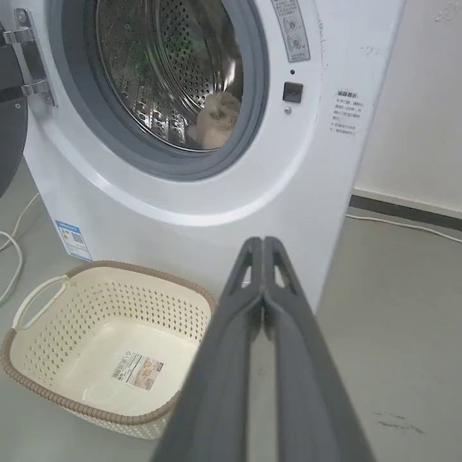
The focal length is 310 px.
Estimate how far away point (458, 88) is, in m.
0.746
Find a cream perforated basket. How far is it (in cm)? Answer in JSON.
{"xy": [98, 353], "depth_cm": 60.7}
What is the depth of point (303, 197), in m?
0.436
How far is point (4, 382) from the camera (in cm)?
55.9
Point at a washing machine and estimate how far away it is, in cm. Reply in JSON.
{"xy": [181, 108], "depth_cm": 82.4}
